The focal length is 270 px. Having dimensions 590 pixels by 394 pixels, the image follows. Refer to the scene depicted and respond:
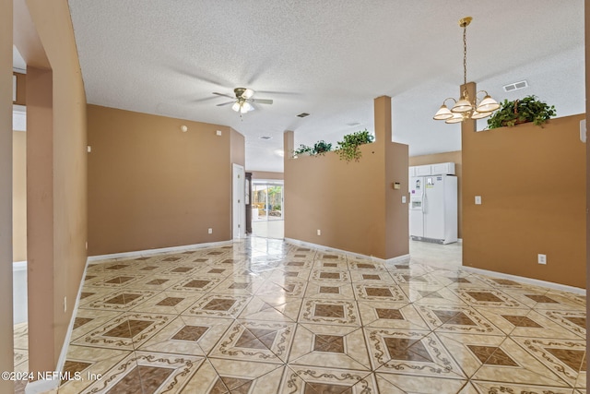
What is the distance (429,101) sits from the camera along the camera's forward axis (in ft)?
15.8

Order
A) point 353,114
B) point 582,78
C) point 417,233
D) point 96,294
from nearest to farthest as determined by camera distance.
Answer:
point 96,294 → point 582,78 → point 353,114 → point 417,233

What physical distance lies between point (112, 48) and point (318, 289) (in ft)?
12.4

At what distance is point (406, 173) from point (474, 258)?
1.76m

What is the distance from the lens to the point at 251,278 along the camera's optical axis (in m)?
3.88

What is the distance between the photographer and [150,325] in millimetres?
2457

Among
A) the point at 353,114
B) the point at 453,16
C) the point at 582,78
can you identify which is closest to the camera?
the point at 453,16

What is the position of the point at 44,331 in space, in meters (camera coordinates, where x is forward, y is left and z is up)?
(1.66, 1.54, -0.83)

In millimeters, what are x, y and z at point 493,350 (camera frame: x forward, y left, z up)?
(2057, -1521, -1172)

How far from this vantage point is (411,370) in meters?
1.82

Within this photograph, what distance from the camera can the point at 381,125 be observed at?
4660 mm

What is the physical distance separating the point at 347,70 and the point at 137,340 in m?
3.82

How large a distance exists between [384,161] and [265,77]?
7.71 feet

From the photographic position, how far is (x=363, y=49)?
315 cm

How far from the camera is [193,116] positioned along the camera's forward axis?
569cm

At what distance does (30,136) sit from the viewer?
166 cm

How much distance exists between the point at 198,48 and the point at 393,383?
368 centimetres

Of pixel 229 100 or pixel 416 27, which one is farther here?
pixel 229 100

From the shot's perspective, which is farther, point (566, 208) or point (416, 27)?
point (566, 208)

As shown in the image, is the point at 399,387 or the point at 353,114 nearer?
the point at 399,387

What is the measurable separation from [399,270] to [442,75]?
9.71 ft

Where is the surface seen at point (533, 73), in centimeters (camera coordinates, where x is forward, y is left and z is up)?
(373, -331, 171)

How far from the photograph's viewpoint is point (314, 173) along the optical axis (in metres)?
6.04
